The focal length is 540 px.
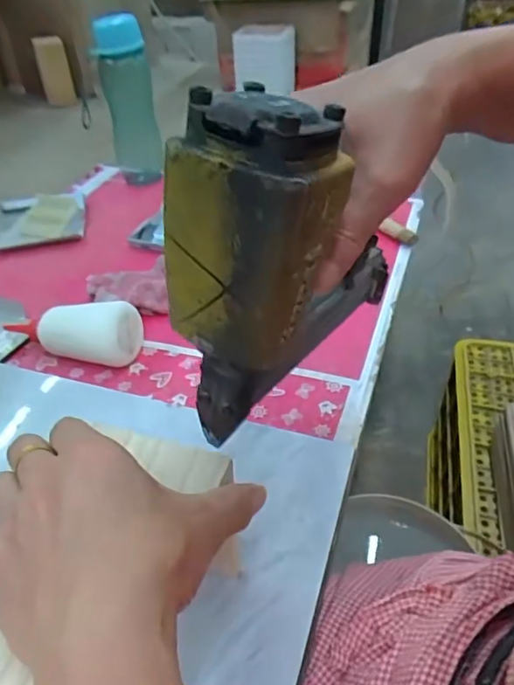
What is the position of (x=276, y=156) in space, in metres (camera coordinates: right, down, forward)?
(0.007, -0.062, 0.179)

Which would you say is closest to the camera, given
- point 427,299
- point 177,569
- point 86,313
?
point 177,569

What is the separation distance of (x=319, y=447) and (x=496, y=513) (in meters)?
0.522

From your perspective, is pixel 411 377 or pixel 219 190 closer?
pixel 219 190

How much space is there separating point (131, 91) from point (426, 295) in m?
1.159

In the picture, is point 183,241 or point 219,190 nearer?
point 219,190

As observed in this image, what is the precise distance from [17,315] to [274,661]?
0.470 metres

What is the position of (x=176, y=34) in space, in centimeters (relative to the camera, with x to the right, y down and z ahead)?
(-32.0, -122.1, 212.9)

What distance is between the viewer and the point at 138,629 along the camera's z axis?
172mm

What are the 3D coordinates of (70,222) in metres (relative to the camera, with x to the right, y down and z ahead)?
(-0.272, -0.175, 0.784)

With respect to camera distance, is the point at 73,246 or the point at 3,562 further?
the point at 73,246

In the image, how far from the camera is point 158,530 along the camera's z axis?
0.209 metres

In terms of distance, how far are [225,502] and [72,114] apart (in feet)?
3.965

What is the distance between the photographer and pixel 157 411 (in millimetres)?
486

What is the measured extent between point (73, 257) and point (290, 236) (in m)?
0.609

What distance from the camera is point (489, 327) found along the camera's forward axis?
1.689 metres

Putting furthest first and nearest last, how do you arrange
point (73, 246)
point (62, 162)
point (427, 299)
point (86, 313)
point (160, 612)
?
point (427, 299) > point (62, 162) > point (73, 246) > point (86, 313) > point (160, 612)

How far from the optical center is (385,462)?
1272mm

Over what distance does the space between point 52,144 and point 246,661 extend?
1074 mm

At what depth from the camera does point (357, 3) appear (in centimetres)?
109.1

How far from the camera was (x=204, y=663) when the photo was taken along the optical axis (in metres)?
0.320

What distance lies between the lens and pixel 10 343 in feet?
1.939

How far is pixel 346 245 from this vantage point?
9.96 inches
